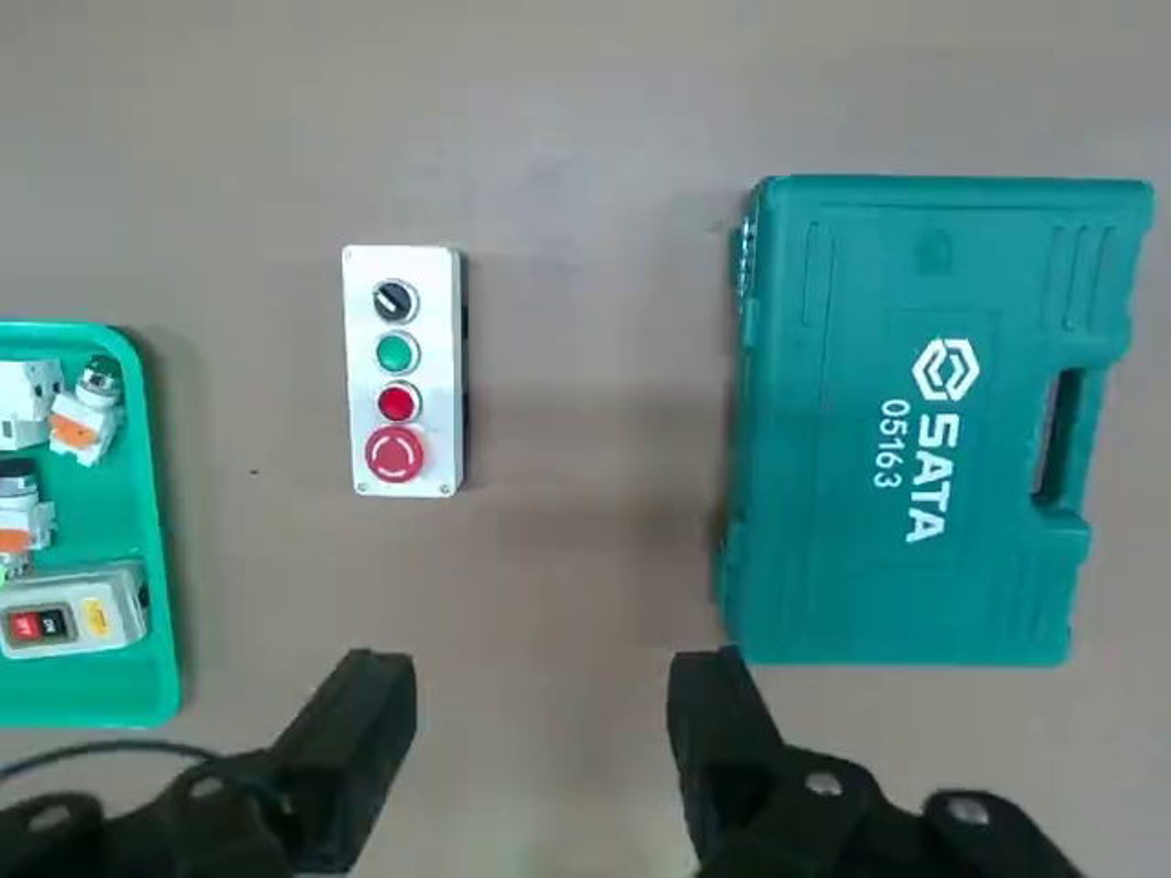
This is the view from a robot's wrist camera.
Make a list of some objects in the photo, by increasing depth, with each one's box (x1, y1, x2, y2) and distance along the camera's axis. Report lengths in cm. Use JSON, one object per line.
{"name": "white limit switch", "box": [342, 245, 465, 498], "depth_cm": 45.0}
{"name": "teal plastic tool case", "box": [715, 176, 1153, 664], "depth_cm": 46.3}
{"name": "green plastic tray", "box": [0, 322, 181, 728], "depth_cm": 56.5}

